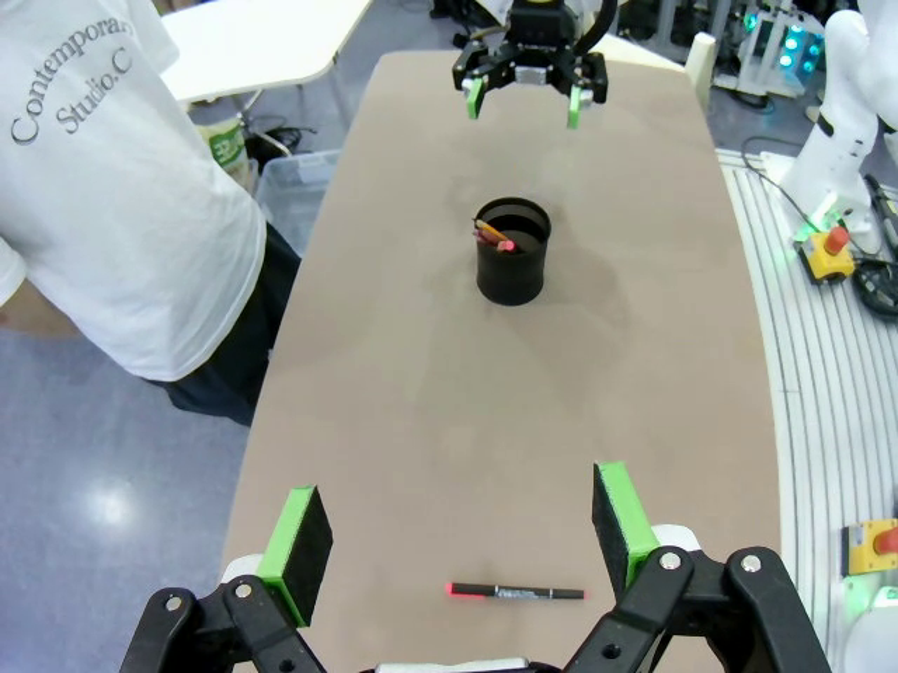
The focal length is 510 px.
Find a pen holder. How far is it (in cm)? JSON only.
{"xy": [510, 276], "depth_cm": 55.0}
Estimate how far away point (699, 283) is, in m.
0.597
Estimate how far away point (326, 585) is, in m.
0.466
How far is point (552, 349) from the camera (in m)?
0.569
